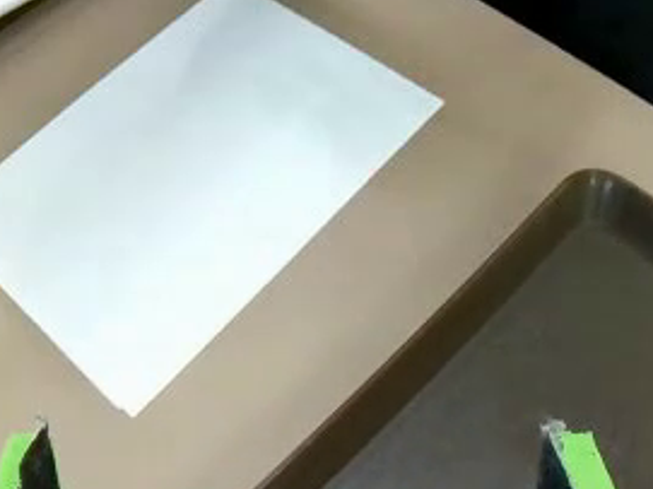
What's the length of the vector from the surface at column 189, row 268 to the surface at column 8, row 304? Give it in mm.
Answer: Looks like 123mm.
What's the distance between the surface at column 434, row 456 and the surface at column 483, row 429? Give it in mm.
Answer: roughly 31mm
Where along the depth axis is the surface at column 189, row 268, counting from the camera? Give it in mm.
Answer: It's roughly 546mm from the lens.
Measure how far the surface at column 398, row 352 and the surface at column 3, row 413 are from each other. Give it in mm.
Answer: About 243mm apart.
